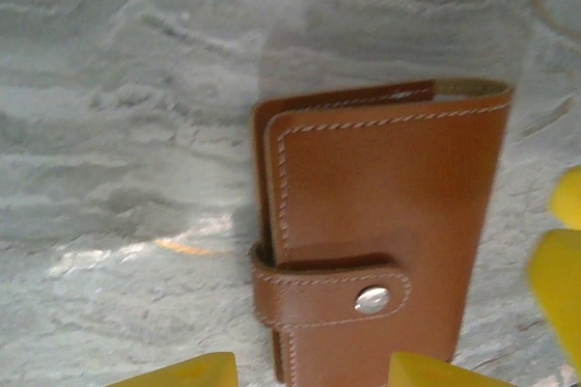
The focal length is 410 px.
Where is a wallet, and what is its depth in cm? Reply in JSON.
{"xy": [375, 176], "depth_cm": 10.5}
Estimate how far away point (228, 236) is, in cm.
12.2
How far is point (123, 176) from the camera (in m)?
0.103
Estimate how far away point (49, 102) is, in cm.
9.0
